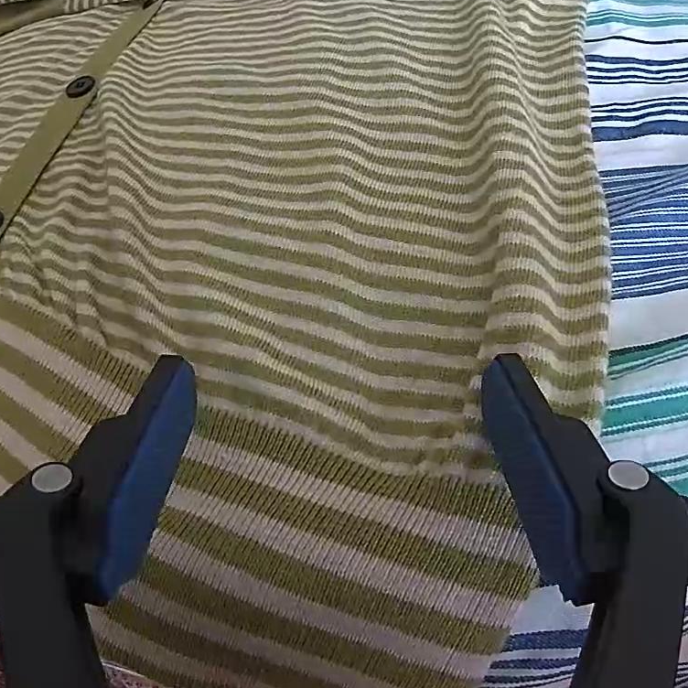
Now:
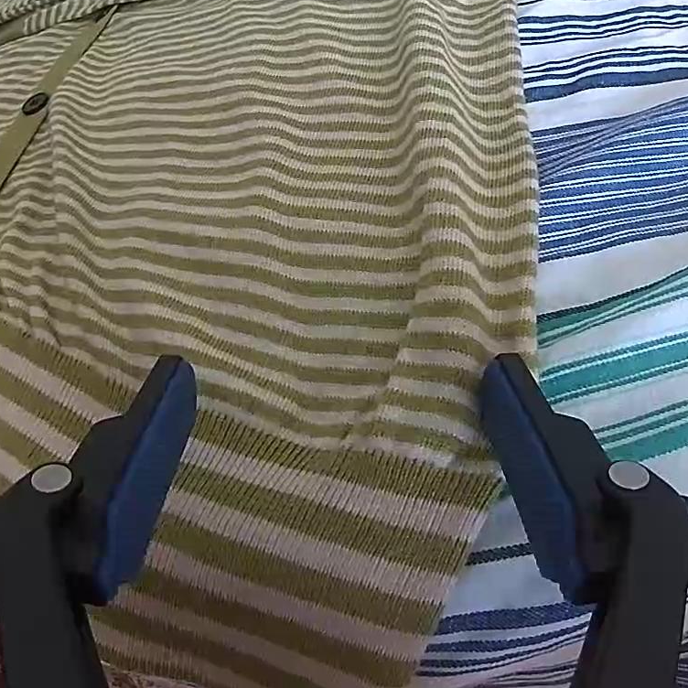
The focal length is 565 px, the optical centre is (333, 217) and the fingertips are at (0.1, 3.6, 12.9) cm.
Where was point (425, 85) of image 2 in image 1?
[501, 115]
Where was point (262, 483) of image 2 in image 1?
[333, 505]
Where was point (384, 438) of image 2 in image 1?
[459, 465]
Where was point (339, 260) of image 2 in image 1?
[412, 283]
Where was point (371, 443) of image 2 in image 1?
[447, 470]
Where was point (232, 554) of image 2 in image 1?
[301, 576]
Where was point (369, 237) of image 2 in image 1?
[442, 263]
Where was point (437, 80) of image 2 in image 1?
[512, 111]
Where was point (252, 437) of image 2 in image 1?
[323, 458]
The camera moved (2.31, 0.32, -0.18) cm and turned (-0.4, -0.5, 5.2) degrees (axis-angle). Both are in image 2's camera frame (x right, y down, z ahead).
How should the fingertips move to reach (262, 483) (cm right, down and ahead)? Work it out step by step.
Match in image 1: (333, 505)
Lens distortion: too large to triangulate
Depth ≈ 11.9 cm
Right of the camera ≈ -1.6 cm
Down from the camera ≈ 6.1 cm
From the fingertips = (right, down, depth) - fingertips = (-1.6, 6.1, 11.9) - (0.1, 3.6, 12.9) = (-1.7, 2.5, -1.0) cm
Is that point where the fingertips would close? no
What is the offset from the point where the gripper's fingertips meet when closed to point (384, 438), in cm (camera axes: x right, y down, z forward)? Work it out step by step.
Match in image 1: (459, 465)
Lens distortion: too large to triangulate
Depth ≈ 11.3 cm
Right of the camera ≈ 1.1 cm
Down from the camera ≈ 4.7 cm
From the fingertips = (right, down, depth) - fingertips = (1.1, 4.7, 11.3) - (0.1, 3.6, 12.9) = (1.0, 1.1, -1.6) cm
Is that point where the fingertips would close? yes
